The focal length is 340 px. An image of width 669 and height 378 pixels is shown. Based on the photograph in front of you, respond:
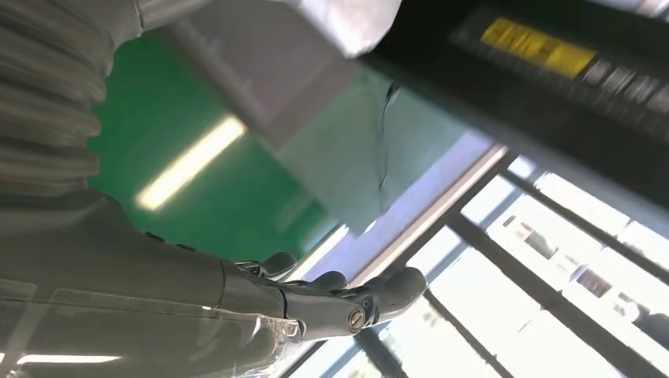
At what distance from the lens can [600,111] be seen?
0.25 m

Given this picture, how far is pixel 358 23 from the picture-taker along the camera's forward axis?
0.28m

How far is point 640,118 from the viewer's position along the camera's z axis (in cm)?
24.1

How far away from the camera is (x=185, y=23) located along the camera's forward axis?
28.1 centimetres

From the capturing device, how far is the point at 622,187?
230 mm

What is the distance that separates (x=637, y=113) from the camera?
0.24 meters

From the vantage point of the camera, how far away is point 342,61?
0.40 m
